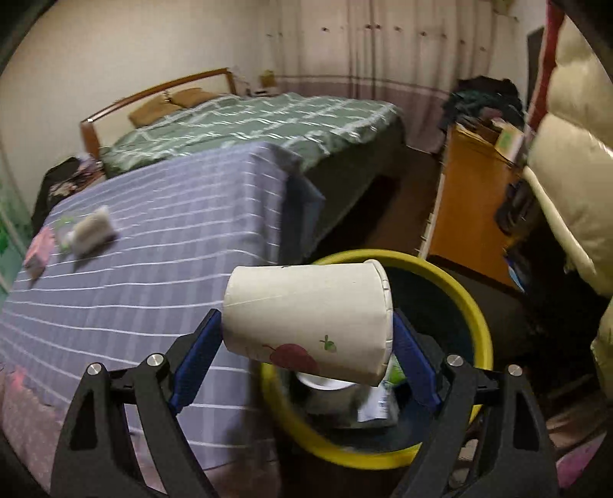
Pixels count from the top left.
[request] Along the viewing direction, how far away is pixel (481, 112)?
Options: 1.127 m | 0.747 m | 1.699 m | 0.496 m
[reply] 1.127 m
[request] Along the viewing direction, how far away is pixel (402, 241)?
Options: 1.947 m | 1.337 m
[reply] 1.337 m
[request] Along the viewing direction, how far away is pixel (343, 174)?
Options: 1.790 m | 3.143 m | 0.580 m | 1.019 m
[reply] 1.019 m
